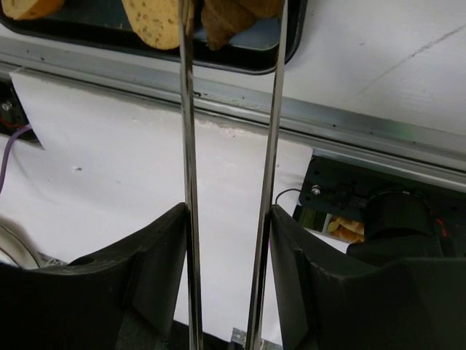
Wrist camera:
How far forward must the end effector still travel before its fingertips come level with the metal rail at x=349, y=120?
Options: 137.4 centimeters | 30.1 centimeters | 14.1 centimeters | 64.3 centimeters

14.1 centimeters

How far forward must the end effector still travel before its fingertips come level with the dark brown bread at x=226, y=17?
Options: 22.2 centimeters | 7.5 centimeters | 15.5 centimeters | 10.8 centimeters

15.5 centimeters

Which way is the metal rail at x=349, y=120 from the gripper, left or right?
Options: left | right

right

